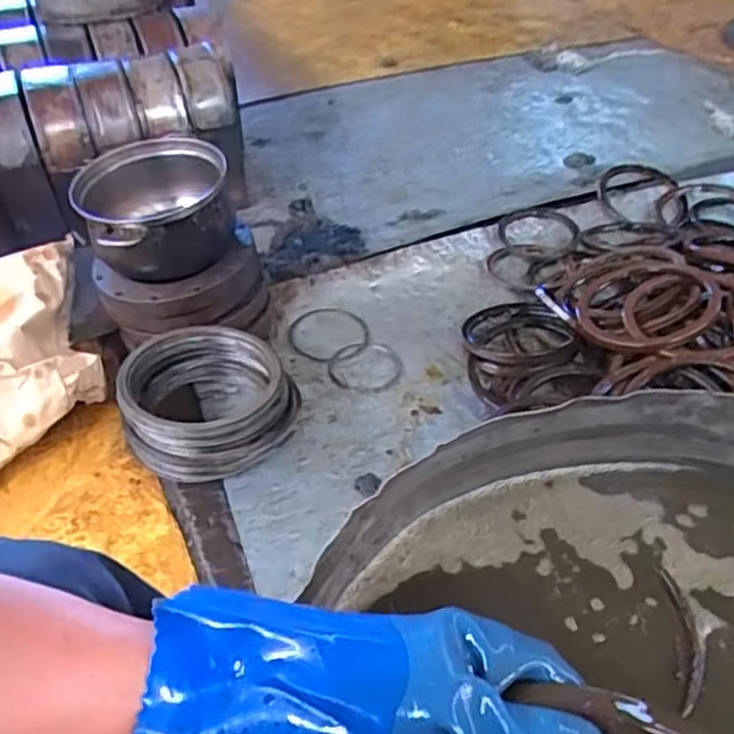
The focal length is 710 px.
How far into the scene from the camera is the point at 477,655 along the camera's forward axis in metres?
0.33

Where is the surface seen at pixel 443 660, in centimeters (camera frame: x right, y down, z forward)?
(3.5, 13.2, 31.9)

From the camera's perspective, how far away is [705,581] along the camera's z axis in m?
0.53

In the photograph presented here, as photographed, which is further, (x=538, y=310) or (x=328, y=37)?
(x=328, y=37)

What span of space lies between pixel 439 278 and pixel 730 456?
2.430ft

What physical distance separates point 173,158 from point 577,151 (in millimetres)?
1107

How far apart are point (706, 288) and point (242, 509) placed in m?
0.75

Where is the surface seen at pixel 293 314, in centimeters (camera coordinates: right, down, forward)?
(-12.4, -8.8, 118.5)

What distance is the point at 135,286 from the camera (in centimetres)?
104.6

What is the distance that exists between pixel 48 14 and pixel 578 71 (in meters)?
1.57

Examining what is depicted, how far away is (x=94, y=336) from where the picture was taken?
1176 mm

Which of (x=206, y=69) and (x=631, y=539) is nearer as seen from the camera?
(x=631, y=539)

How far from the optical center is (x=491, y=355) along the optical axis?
42.44 inches

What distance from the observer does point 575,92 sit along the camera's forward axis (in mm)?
2112

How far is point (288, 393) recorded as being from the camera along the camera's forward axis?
94.0cm

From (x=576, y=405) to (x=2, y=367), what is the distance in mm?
723

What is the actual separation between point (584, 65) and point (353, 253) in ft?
4.79

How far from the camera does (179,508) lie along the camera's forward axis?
2.976ft

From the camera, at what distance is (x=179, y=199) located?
3.723 ft

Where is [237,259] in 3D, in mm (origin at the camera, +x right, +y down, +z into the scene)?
(-189, -157, 1032)

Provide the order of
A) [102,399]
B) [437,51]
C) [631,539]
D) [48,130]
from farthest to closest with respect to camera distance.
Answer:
1. [437,51]
2. [48,130]
3. [102,399]
4. [631,539]

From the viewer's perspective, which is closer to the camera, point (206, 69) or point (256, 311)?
point (256, 311)

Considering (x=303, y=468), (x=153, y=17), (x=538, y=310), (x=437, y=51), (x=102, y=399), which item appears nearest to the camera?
(x=303, y=468)
